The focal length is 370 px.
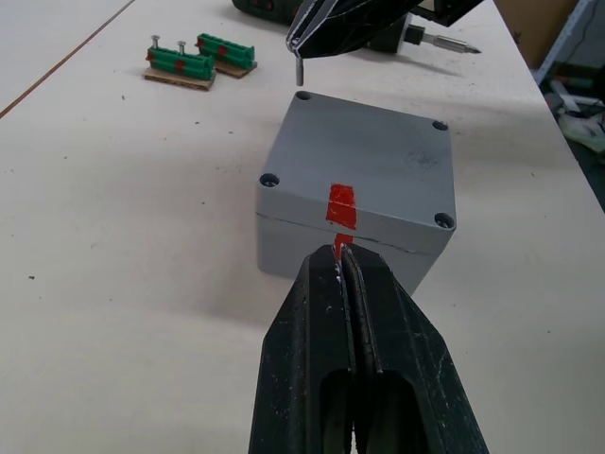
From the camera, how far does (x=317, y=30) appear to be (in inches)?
6.02

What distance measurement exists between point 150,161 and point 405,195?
0.505 feet

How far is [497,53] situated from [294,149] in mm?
331

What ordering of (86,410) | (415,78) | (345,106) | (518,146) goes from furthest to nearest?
(415,78) → (518,146) → (345,106) → (86,410)

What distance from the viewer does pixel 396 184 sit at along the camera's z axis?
148 millimetres

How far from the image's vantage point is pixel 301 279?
0.078 metres

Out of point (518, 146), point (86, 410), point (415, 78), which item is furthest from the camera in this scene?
point (415, 78)

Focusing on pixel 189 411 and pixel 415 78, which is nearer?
pixel 189 411

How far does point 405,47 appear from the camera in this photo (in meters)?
0.361

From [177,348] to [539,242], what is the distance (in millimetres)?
202

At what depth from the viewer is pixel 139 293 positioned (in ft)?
0.554

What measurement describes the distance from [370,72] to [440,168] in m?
0.196

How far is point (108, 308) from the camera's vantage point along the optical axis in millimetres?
163

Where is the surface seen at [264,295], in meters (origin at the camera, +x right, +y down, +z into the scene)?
(-0.018, 0.033, 0.174)

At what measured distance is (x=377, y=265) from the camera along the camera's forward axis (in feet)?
0.257

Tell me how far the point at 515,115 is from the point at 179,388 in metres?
0.313

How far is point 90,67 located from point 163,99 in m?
0.070

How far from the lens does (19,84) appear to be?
0.256m

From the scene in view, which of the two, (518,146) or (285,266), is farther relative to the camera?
(518,146)

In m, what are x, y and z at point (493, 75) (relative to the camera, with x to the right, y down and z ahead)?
(0.178, -0.139, 0.344)

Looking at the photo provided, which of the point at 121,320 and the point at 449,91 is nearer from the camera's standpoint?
the point at 121,320

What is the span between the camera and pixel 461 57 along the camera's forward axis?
0.361 meters

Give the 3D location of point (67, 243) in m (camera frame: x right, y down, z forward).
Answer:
(-0.115, 0.009, 0.181)
